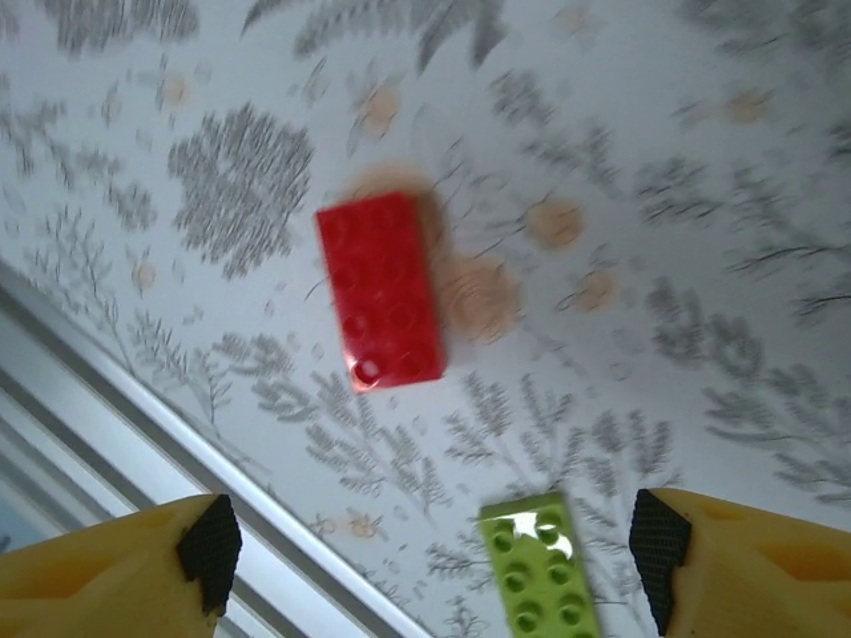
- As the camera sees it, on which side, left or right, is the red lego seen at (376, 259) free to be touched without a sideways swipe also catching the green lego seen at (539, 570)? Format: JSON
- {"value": "left"}
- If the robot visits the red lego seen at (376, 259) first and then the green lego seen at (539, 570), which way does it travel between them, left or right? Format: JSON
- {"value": "right"}
